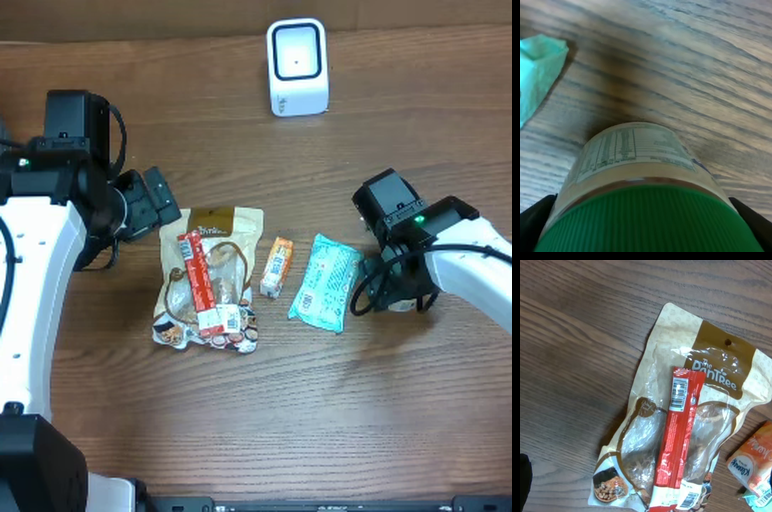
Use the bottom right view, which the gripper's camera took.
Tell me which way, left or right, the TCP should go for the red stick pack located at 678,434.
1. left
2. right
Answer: 2.
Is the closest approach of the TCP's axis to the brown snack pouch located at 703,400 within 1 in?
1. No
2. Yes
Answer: 1.
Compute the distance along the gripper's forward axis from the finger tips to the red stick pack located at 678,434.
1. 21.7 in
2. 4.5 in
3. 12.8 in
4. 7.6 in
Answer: 2.
